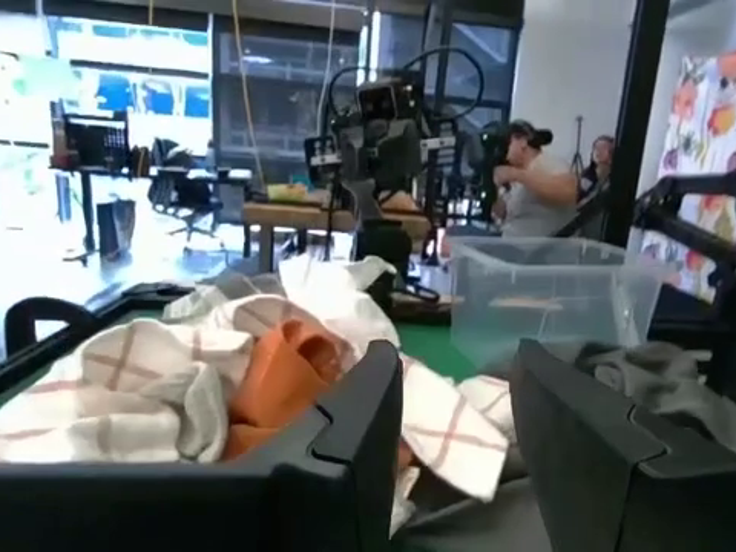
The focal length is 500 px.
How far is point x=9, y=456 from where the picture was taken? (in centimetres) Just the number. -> 31.3
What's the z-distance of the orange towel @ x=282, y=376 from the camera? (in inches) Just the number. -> 14.2
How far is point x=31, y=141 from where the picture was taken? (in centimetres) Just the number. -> 388.2
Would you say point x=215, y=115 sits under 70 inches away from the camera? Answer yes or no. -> No.
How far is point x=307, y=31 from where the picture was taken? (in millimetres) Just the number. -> 3876
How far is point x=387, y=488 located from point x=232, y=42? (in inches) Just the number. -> 170.2
